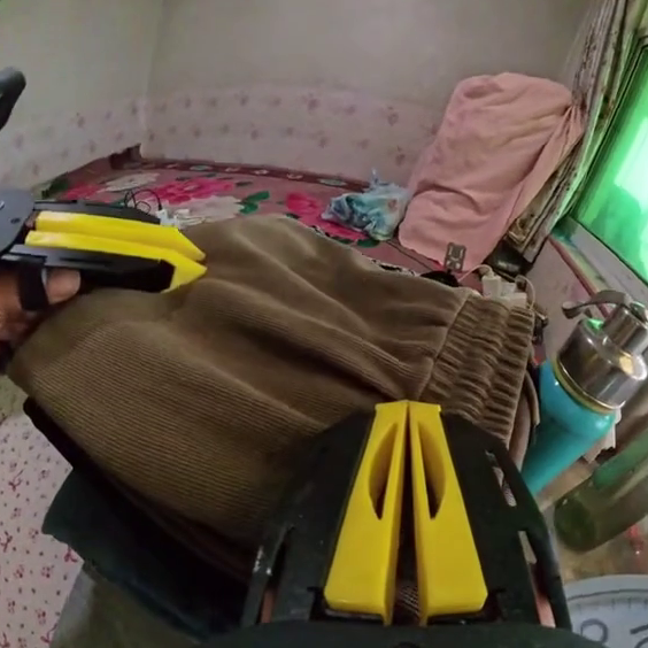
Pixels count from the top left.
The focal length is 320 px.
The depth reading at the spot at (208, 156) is 2.38 metres.
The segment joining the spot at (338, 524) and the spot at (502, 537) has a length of 0.04 metres.
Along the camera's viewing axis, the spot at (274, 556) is 0.06 metres out.
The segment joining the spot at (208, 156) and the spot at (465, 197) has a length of 1.99 metres.
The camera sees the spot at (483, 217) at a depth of 1.27 metres.
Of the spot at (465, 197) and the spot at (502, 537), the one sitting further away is the spot at (465, 197).
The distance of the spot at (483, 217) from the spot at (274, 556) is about 1.48 metres.
